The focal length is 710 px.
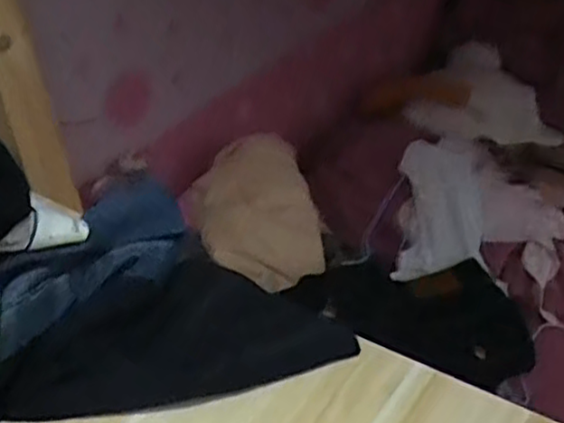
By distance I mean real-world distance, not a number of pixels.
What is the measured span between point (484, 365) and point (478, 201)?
23.8 cm

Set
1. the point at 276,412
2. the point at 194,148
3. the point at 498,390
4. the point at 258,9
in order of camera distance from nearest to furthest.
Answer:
the point at 276,412, the point at 498,390, the point at 258,9, the point at 194,148

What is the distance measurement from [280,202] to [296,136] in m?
0.41

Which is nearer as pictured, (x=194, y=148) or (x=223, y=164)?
(x=223, y=164)

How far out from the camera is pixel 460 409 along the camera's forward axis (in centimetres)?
44.8

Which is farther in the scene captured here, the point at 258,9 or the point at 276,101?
the point at 276,101

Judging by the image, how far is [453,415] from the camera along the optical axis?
0.44 meters

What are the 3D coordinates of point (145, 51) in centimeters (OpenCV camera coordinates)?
(-27.9, -32.9, 143.9)

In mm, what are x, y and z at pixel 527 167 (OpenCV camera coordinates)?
(350, -63, 1021)

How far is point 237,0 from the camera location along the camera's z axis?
3.948 ft

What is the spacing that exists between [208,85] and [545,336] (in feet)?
2.58

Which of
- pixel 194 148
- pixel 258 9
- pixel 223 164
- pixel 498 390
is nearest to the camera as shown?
pixel 498 390

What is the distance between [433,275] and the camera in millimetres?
932

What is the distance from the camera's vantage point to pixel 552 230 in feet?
3.34

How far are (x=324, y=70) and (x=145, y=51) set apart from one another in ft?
1.42

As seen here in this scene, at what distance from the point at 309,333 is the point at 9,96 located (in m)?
0.41

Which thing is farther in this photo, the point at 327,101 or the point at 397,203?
the point at 327,101

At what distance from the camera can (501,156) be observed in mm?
1044

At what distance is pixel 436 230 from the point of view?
1.00 m

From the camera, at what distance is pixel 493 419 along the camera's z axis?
0.44 m

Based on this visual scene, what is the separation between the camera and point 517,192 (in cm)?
102.9

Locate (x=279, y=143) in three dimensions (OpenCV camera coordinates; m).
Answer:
(-0.003, -0.098, 1.013)

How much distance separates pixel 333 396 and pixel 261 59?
0.91m
